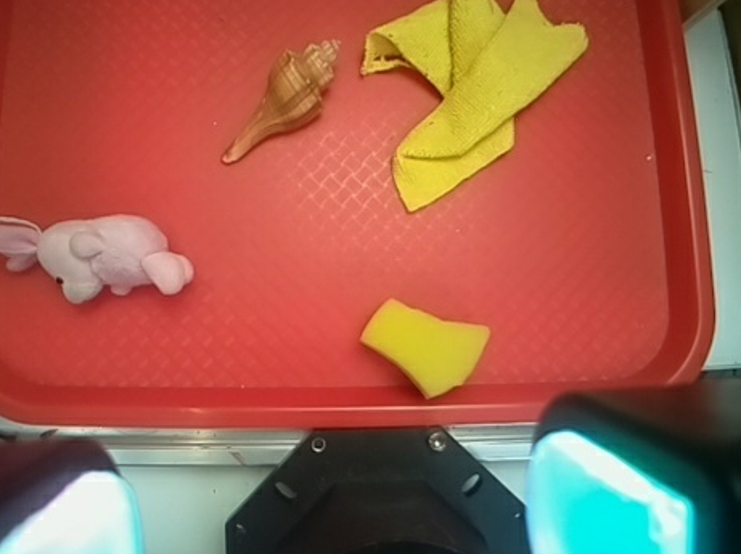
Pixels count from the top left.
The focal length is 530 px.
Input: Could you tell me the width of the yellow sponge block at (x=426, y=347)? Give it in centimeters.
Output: 3.3 cm wide.
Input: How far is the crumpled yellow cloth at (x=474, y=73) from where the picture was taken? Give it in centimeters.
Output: Roughly 27.5 cm from the viewpoint.
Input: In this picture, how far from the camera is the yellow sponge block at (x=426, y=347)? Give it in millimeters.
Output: Approximately 256 mm.
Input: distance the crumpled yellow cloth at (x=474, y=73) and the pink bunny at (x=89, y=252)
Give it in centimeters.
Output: Around 21.3 cm, point to point.
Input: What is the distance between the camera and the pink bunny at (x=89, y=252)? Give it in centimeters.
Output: 24.6 cm from the camera.
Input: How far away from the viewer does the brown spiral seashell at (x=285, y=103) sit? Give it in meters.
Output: It's roughly 0.271 m from the lens.
